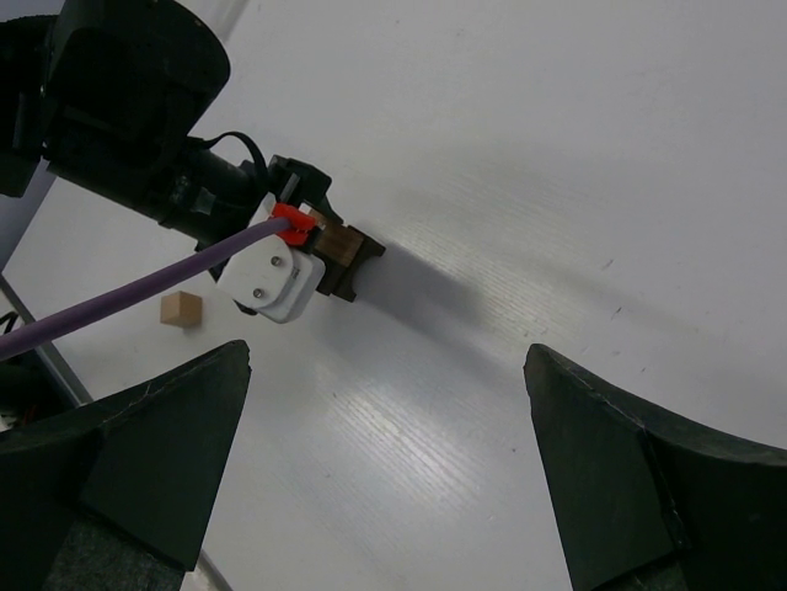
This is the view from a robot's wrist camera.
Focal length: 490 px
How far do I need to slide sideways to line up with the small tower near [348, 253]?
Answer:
left: 1.7 in
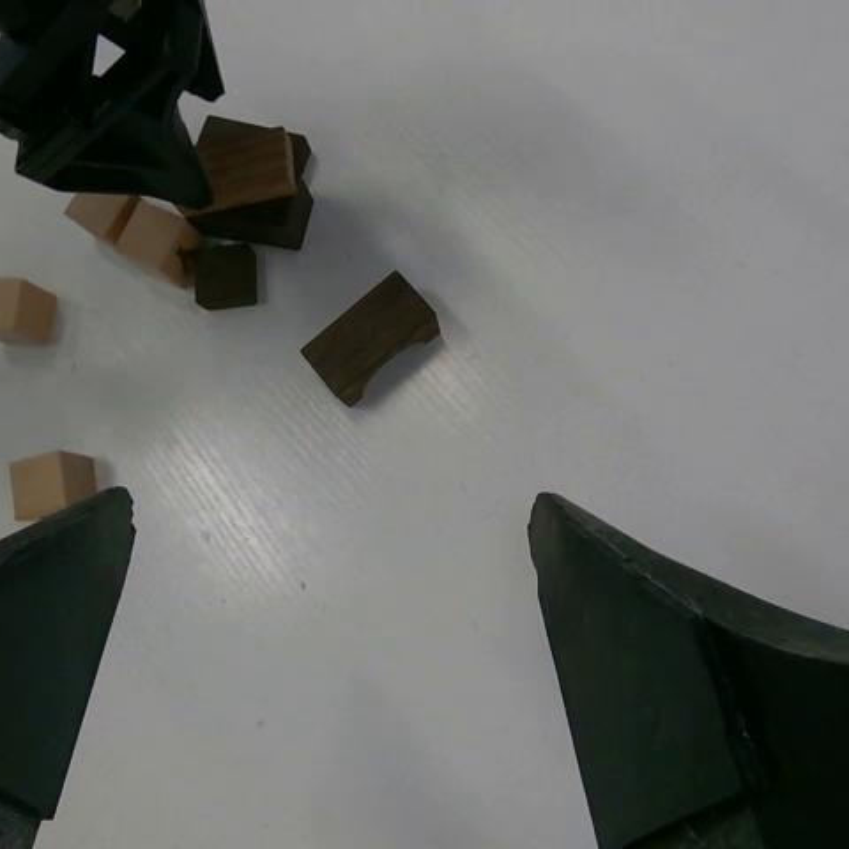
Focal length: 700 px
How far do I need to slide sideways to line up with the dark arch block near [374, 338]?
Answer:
right: 0.5 in
